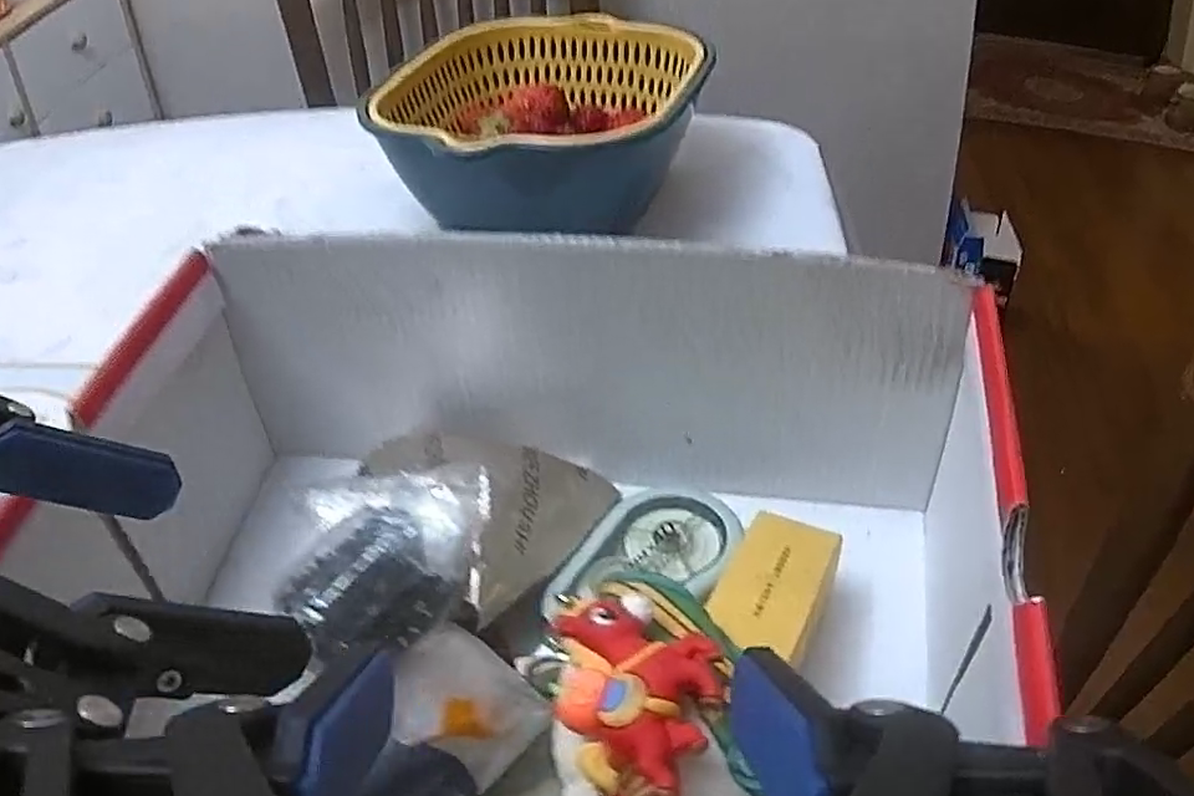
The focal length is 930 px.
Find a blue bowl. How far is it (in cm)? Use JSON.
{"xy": [535, 187], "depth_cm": 45.0}
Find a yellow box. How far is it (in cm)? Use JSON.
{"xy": [770, 597], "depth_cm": 27.4}
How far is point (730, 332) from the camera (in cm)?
30.9
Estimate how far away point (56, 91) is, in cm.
114.1
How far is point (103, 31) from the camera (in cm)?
122.5
